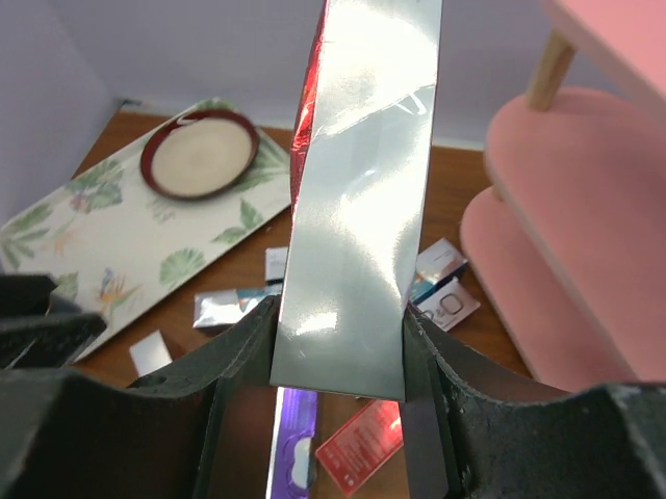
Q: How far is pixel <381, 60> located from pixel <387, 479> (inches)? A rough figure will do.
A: 18 in
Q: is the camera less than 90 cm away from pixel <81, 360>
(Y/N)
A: Y
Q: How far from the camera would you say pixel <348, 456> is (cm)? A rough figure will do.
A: 43 cm
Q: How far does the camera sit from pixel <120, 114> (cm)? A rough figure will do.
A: 79 cm
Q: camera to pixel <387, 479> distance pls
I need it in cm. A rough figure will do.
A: 45 cm
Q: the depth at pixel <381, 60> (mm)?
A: 132 mm
